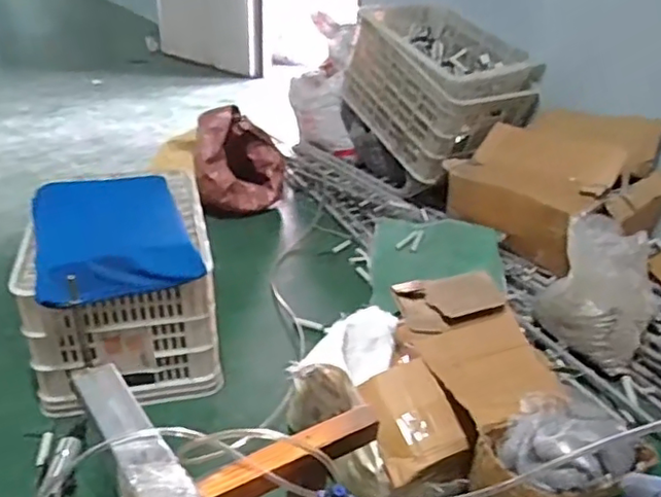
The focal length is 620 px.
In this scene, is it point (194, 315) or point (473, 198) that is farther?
point (473, 198)

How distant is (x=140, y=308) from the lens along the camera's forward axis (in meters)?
1.129

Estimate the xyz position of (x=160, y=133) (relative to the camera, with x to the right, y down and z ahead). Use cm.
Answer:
(-69.7, -47.0, 256.4)

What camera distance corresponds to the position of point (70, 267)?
1040 mm

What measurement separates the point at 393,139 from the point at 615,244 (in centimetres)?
78.6

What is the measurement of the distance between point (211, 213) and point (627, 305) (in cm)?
115.4

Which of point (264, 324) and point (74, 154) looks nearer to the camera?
point (264, 324)

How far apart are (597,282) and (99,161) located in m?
1.678

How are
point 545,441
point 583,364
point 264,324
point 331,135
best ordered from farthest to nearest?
1. point 331,135
2. point 264,324
3. point 583,364
4. point 545,441

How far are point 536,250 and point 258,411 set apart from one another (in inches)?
31.44

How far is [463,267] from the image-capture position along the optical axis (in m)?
1.495

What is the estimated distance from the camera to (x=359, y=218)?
6.183 feet

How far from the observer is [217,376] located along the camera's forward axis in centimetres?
126.5

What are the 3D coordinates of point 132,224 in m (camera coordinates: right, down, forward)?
(-0.387, -0.046, 1.211)

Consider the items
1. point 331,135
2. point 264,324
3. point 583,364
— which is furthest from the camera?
point 331,135

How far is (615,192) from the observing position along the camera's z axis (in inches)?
58.38

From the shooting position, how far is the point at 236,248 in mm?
1820

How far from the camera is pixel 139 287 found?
3.563ft

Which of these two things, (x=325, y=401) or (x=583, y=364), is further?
(x=583, y=364)

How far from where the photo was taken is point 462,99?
1.748 meters

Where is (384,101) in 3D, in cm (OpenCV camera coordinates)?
(16.6, -45.3, 196.1)

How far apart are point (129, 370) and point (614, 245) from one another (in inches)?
42.39

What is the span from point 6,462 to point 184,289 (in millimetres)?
436
